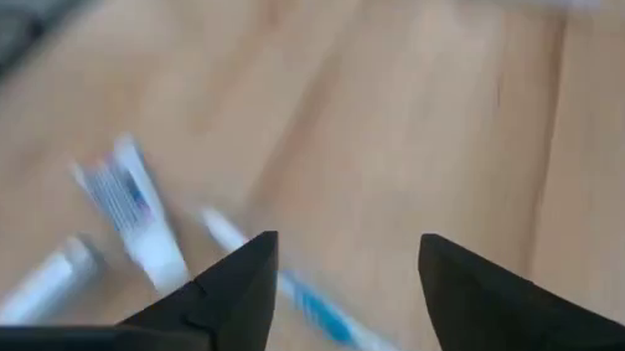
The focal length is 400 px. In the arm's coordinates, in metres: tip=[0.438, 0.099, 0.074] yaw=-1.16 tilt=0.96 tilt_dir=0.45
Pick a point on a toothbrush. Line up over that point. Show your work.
Toothbrush: pixel (345, 331)
Spot straight below the gripper: (354, 324)
Offset right in the image ≈ -0.005 m
Offset up in the image ≈ -0.003 m
Image right, in the arm's axes = (cos(yaw), sin(yaw)) = (cos(-1.16), sin(-1.16)) = (0.399, -0.917)
Image up, in the arm's axes = (-sin(yaw), cos(yaw)) = (0.917, 0.399)
Move = offset right · image right + offset up · image up = -0.005 · (0.399, -0.917) + (-0.003) · (0.917, 0.399) = (-0.005, 0.003) m
Target = tip + move = (0.438, 0.099) + (-0.005, 0.003) = (0.433, 0.102) m
Distance to move = √((-0.005)² + 0.003²) = 0.006 m
Already lined up (within 0.02 m)? 0.006 < 0.02, so yes
